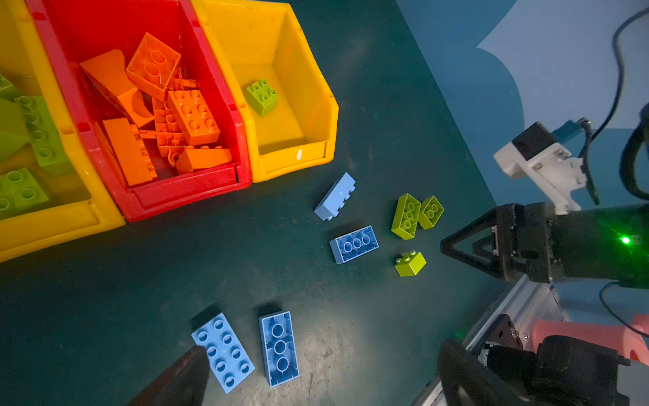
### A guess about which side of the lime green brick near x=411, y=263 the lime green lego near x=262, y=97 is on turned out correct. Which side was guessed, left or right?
Left

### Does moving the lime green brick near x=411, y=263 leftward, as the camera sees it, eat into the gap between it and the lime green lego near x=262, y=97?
Yes

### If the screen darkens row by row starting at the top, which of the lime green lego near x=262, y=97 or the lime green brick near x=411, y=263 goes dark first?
The lime green lego

